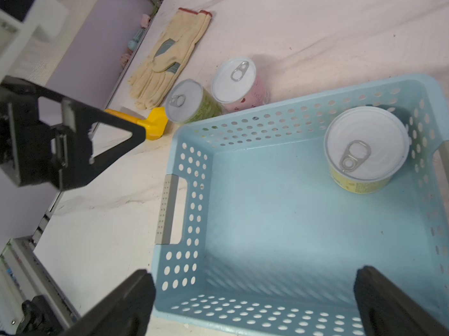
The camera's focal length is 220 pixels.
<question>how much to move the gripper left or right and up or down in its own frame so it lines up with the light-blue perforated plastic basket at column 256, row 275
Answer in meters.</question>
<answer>right: 0.005 metres, down: 0.163 metres</answer>
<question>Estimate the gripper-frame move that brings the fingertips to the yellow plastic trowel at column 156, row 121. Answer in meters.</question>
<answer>left: 0.202 metres, down: 0.052 metres, forward: 0.367 metres</answer>
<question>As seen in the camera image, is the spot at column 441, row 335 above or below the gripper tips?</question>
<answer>below</answer>
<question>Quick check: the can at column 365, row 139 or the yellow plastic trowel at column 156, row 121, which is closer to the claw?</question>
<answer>the can</answer>
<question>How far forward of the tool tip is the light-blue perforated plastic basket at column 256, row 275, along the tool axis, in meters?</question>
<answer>0.122 metres</answer>
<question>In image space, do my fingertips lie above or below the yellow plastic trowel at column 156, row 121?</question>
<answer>below</answer>
